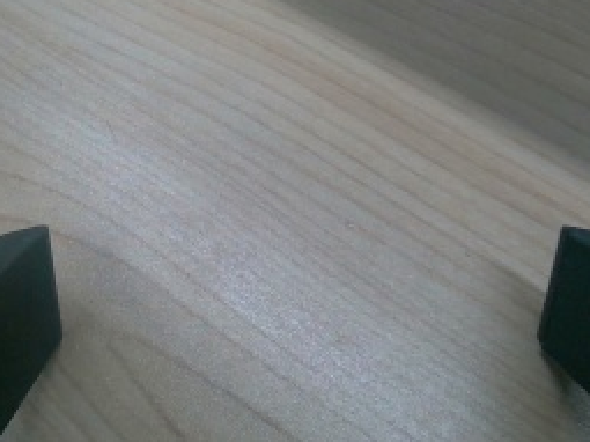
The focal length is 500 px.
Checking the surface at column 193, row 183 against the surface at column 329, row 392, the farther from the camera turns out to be the surface at column 193, row 183.
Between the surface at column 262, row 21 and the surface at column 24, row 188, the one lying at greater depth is the surface at column 262, row 21.
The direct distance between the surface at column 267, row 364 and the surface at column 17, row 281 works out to seven centimetres.
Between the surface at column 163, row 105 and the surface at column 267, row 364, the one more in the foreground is the surface at column 267, row 364.
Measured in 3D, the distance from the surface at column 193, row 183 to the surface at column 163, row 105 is three centimetres.
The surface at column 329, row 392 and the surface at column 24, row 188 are ten centimetres apart.
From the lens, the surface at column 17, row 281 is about eight centimetres away.
